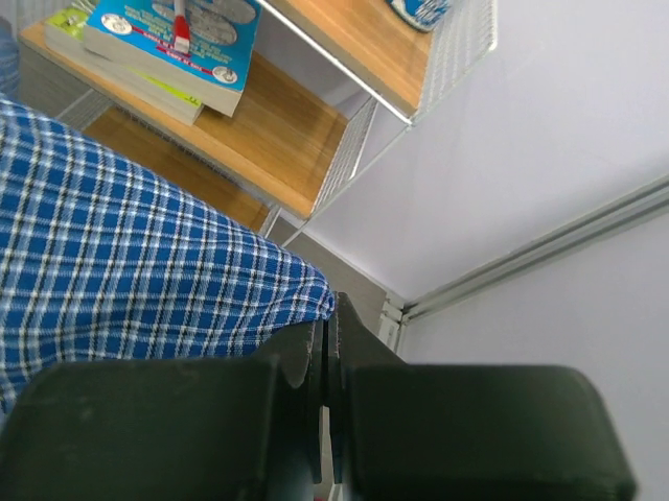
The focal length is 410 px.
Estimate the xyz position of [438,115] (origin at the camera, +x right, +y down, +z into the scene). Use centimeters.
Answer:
(13.2, -17.4, 52.6)

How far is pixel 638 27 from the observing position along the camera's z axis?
1.318 ft

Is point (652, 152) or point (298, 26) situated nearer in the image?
point (298, 26)

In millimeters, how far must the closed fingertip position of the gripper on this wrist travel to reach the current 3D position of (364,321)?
601

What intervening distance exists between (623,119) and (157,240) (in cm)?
53.2

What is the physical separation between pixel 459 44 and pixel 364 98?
217 mm

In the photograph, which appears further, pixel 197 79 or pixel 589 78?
pixel 589 78

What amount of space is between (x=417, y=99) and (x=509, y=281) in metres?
0.435

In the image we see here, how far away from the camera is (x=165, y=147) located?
643 mm

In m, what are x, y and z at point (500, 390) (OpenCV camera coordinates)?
(0.013, 0.011, 0.033)

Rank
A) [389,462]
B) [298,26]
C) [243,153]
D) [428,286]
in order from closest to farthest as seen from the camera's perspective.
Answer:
[389,462]
[298,26]
[243,153]
[428,286]

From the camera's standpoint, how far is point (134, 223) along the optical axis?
13.5cm

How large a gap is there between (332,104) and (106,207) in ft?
1.440

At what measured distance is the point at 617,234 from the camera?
0.534 m

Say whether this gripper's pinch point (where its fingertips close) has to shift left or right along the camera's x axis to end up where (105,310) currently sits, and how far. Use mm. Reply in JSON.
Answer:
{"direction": "left", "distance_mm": 70}

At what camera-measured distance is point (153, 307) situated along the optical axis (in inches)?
5.15

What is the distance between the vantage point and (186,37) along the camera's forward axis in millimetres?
354

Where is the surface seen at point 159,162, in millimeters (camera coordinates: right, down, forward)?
(-271, -135, 625)

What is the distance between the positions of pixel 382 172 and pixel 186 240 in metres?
0.508

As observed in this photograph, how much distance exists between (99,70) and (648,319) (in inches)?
23.55

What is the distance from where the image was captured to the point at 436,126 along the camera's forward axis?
1.766ft

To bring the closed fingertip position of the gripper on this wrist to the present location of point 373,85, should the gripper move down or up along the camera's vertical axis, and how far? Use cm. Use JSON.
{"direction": "up", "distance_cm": 13.9}

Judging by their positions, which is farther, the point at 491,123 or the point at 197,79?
the point at 491,123

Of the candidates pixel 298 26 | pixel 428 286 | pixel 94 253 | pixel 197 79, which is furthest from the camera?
pixel 428 286

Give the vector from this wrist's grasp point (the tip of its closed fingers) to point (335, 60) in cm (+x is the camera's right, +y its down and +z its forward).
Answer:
(0.2, -15.4, 14.2)

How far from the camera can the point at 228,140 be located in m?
0.401

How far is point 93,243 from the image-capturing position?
0.130 meters
